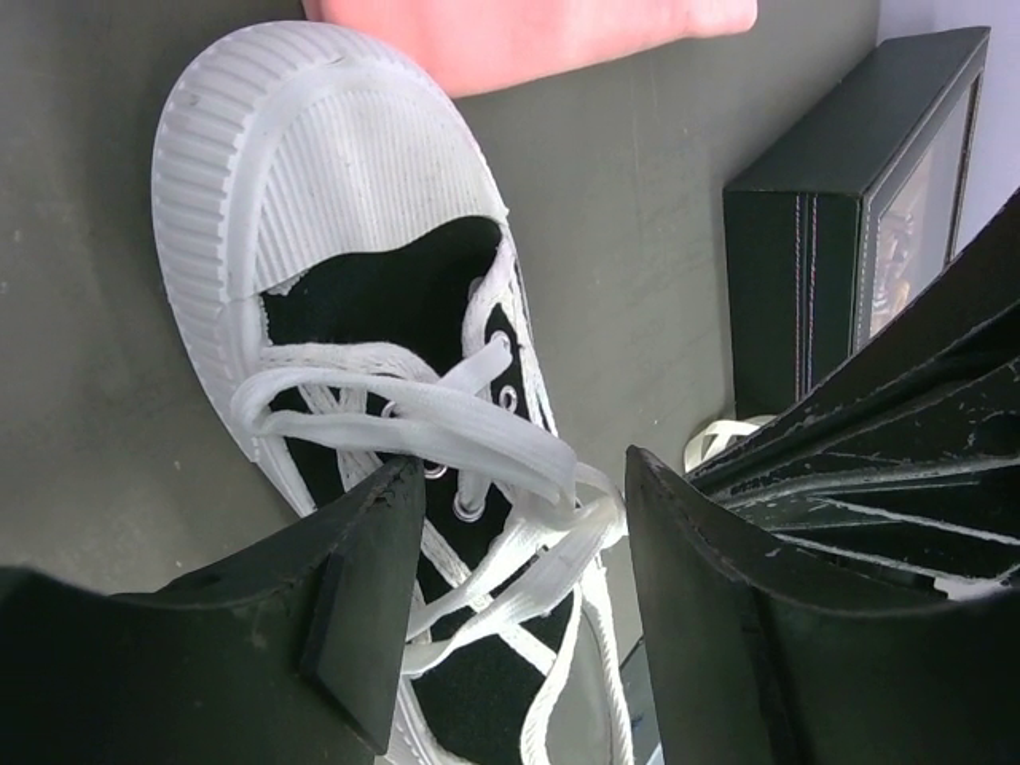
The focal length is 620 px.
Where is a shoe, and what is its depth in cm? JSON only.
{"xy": [338, 255], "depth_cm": 13.6}
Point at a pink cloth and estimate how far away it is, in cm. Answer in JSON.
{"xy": [480, 47], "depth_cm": 18.6}
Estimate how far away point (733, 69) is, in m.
0.343
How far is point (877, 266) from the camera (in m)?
0.374
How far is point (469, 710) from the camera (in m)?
0.173
